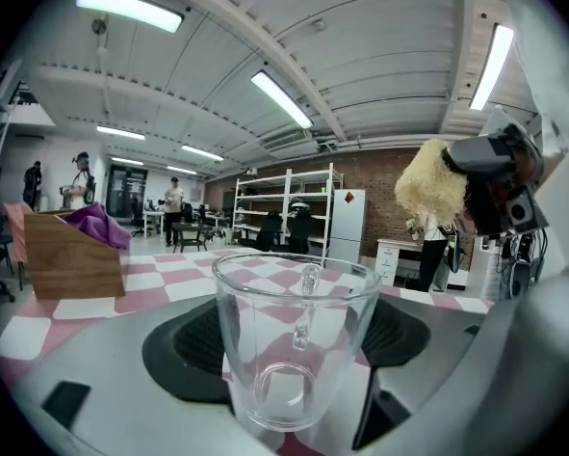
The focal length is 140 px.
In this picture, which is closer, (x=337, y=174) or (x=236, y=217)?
(x=337, y=174)

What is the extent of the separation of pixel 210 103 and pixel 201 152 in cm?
160.7

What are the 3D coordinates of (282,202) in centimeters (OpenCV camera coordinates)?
(-5.5, -67.5, 387.5)

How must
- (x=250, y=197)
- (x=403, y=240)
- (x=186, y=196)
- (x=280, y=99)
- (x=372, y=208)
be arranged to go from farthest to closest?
1. (x=186, y=196)
2. (x=250, y=197)
3. (x=372, y=208)
4. (x=403, y=240)
5. (x=280, y=99)

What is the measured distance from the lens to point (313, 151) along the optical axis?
323.9cm

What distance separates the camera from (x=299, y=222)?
2621 mm

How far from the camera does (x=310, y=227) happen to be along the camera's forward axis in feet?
8.05

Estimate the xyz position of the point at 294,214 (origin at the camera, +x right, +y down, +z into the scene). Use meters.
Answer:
(0.192, -0.271, 2.898)

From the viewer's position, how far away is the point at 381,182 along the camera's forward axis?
241.7 centimetres

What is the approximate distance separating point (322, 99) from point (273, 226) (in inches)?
94.14

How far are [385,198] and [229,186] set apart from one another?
4.97 meters

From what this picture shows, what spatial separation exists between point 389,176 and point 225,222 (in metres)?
5.10

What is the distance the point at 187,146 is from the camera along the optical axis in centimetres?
306.2

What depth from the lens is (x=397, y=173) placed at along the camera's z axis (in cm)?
220.9

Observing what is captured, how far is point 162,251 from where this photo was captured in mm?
2604

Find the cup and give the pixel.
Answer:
(297, 348)

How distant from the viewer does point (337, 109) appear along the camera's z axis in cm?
200.9
